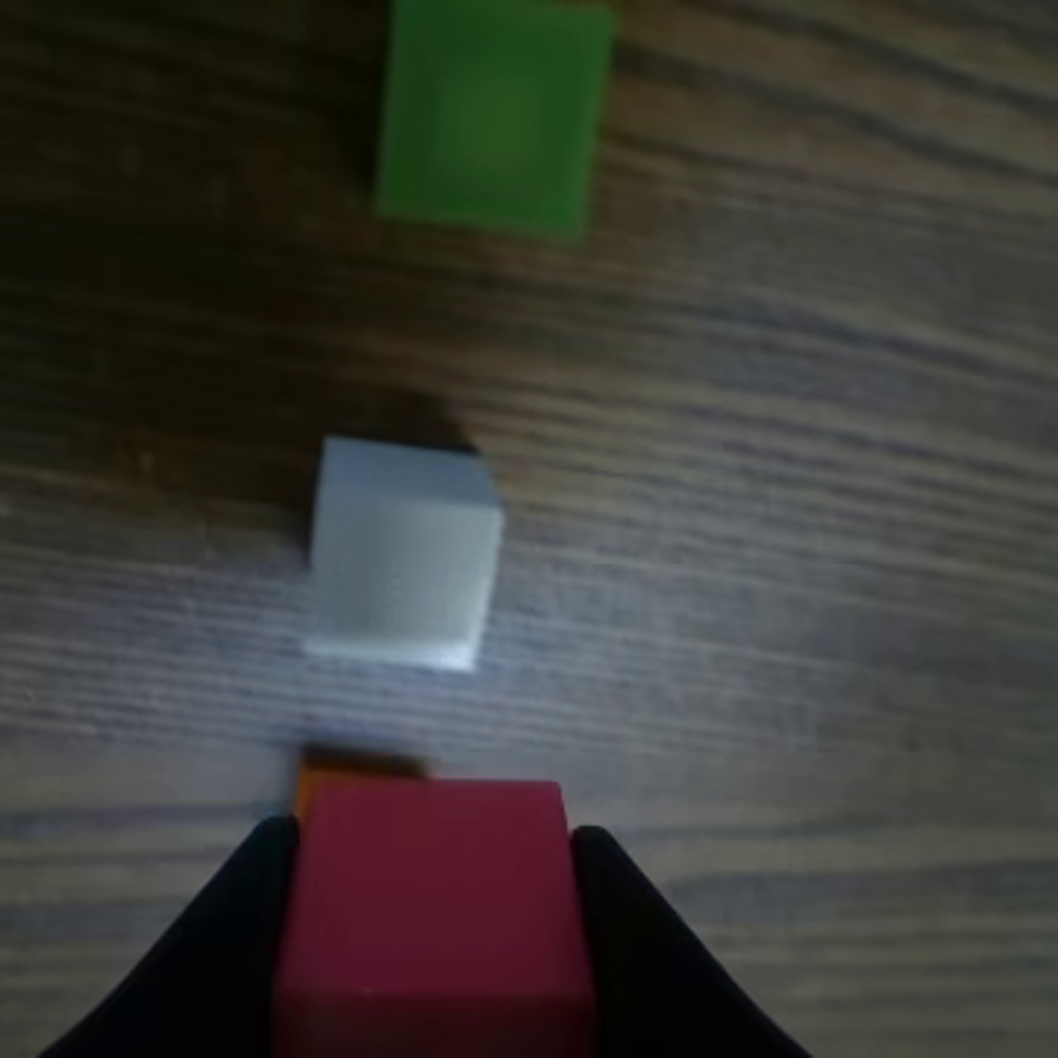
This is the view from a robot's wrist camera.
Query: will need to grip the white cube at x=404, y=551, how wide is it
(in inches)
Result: around 1.0 inches
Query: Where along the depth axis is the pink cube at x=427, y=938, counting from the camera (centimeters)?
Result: around 7.9 centimeters
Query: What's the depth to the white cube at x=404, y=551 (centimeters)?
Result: around 13.5 centimeters
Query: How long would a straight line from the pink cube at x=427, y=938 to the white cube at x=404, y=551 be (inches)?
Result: around 2.5 inches
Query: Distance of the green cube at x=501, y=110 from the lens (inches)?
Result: around 4.5 inches
